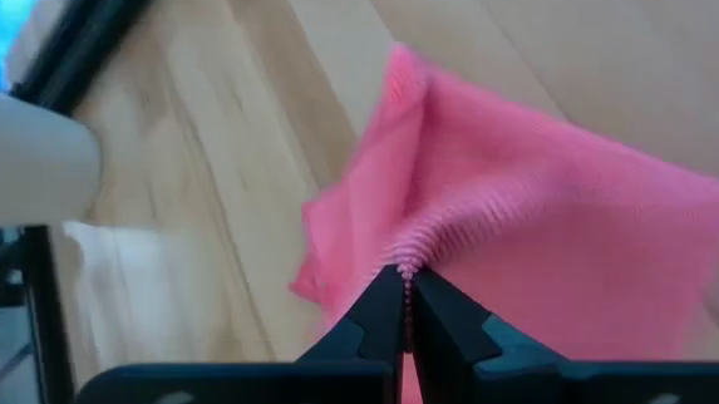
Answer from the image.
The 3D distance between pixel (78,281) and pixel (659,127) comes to 18 inches.
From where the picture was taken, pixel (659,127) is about 6 inches away.
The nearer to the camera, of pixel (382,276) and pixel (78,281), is pixel (382,276).
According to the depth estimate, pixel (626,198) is 6 inches from the camera.
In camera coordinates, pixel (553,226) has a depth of 6 inches.
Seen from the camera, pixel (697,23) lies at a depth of 6 inches.
